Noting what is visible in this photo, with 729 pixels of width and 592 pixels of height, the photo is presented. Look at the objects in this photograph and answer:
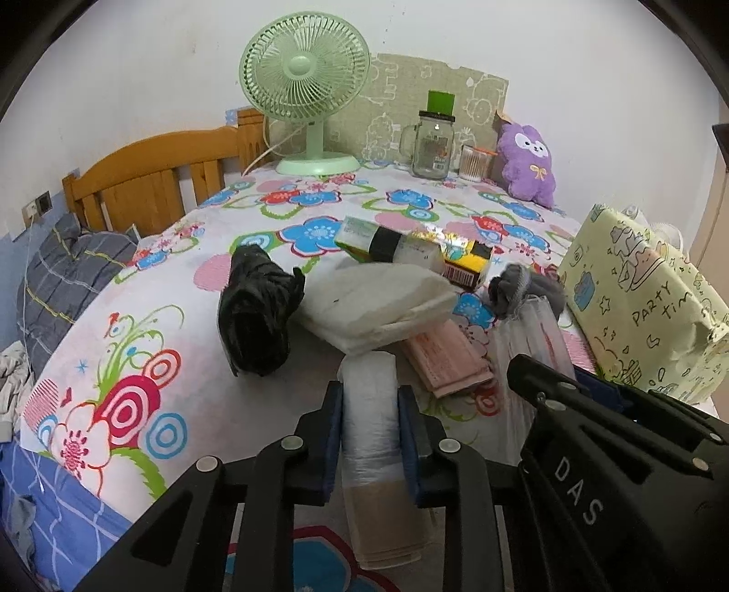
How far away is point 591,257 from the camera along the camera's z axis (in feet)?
0.585

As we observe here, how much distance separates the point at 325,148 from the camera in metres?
0.587

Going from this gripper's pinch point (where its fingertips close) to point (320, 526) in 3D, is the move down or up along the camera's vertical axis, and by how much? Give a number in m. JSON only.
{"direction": "down", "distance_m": 0.051}

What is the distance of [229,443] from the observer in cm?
11.5

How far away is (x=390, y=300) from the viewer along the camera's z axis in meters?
0.136

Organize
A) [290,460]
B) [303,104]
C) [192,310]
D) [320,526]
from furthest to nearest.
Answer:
[303,104] > [192,310] > [320,526] > [290,460]

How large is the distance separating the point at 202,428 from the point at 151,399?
1.73 inches

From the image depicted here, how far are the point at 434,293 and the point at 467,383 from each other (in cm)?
5.1

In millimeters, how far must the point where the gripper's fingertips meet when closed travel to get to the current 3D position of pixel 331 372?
31

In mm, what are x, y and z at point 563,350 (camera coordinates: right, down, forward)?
(96, 16, 113)

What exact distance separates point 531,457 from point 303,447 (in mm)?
69

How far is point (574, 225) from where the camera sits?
435mm

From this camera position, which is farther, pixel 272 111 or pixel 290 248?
pixel 272 111

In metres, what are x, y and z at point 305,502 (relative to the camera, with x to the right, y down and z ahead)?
(-0.017, 0.052, 0.066)

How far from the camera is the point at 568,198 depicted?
0.600m

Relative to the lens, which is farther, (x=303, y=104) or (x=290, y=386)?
(x=303, y=104)

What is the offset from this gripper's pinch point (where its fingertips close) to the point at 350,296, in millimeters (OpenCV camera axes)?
(-8, -46, 12)

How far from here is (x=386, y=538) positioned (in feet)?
0.258

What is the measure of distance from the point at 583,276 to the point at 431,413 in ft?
0.608

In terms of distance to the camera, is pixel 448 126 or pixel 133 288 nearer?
pixel 133 288

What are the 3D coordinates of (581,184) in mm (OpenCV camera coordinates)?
(614, -385, 563)

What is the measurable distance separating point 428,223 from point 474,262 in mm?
131

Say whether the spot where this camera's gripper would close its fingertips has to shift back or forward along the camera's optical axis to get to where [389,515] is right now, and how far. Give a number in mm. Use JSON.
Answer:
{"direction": "back", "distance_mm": 47}

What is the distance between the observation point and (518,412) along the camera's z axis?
0.122 m

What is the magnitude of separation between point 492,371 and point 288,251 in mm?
198

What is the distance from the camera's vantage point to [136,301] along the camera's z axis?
0.183 metres

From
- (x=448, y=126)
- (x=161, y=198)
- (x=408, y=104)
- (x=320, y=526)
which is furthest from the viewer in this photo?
(x=161, y=198)
